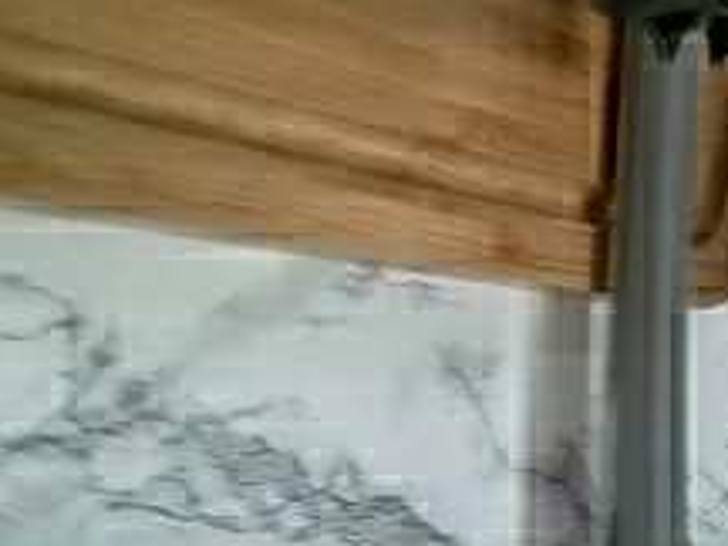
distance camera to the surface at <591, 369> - 0.249 m
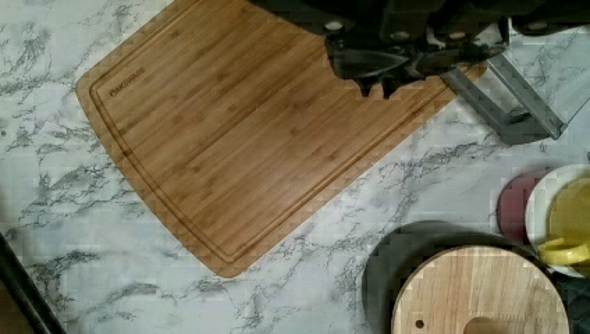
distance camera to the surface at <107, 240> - 0.499 m
